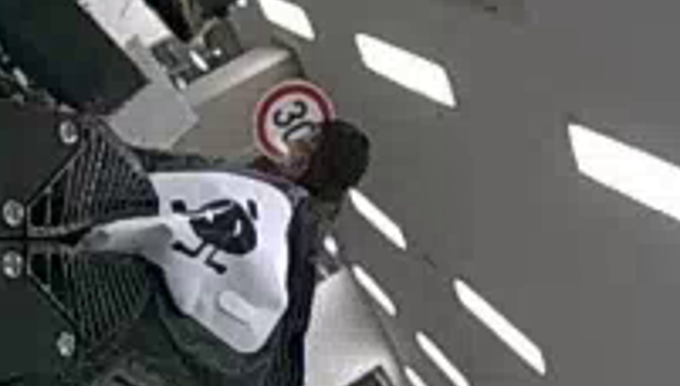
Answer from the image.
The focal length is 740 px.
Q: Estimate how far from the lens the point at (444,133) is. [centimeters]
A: Roughly 489.9 centimeters.
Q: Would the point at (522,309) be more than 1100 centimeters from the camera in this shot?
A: No.
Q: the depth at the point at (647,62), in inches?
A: Roughly 104.3 inches.
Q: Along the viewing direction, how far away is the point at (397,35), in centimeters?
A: Roughly 479.5 centimeters.
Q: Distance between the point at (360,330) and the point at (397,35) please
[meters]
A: Roughly 6.422 meters.
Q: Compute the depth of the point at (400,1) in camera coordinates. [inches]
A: Roughly 176.8 inches.
